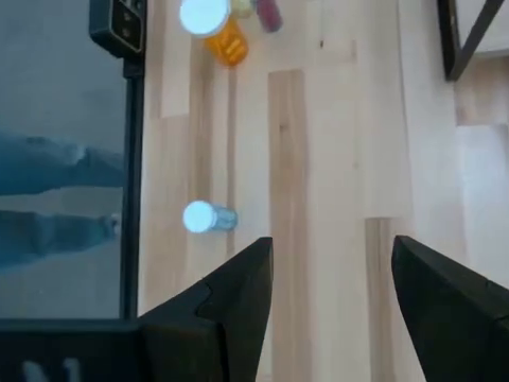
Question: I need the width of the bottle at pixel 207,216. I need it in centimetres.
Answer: Best guess: 2.2 centimetres.

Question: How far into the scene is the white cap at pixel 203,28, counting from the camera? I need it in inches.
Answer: The depth is 11.7 inches.

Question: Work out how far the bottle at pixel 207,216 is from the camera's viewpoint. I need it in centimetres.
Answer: I'd estimate 27.8 centimetres.

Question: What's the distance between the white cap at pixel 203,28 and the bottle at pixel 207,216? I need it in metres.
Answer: That's roughly 0.164 metres.

